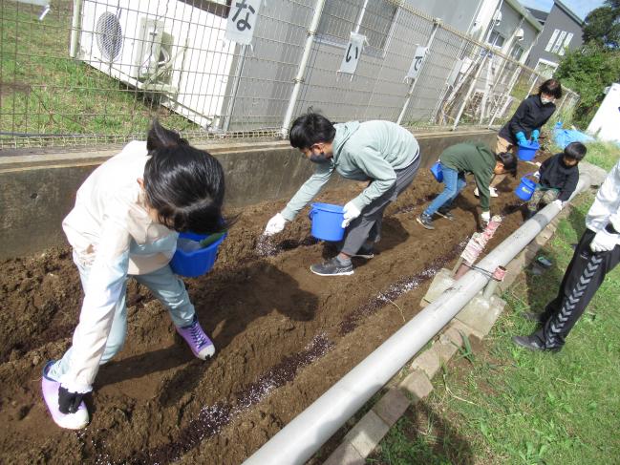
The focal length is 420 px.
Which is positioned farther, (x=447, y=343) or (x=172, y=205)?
(x=447, y=343)

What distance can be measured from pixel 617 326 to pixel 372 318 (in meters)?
2.75

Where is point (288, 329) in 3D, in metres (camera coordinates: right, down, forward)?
(-0.16, 0.72, 3.06)

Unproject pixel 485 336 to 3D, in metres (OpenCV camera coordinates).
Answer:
(1.44, 0.85, 3.40)

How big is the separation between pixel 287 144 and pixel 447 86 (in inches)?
210

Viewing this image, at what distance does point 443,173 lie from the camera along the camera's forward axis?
5.20m

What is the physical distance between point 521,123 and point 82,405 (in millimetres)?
7098

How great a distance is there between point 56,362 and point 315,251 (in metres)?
2.53

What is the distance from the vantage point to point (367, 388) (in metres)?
1.88

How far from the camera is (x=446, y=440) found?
2.44 meters

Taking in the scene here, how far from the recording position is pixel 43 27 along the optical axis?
3.18 metres

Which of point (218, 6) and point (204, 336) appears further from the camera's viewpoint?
point (218, 6)

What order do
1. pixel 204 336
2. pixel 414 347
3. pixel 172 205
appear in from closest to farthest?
pixel 172 205 < pixel 414 347 < pixel 204 336

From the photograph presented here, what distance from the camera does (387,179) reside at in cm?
315

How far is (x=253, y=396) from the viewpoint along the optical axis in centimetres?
262

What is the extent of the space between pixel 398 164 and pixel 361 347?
5.10ft

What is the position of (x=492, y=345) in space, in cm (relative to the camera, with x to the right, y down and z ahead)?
(146, 90, 334)

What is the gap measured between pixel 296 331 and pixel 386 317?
0.80 m

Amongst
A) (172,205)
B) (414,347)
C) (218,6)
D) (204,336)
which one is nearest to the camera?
(172,205)

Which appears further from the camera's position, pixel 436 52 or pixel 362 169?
pixel 436 52

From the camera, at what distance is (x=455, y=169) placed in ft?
16.7

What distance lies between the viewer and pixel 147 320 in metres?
2.70

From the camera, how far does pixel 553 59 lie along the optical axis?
4016 centimetres
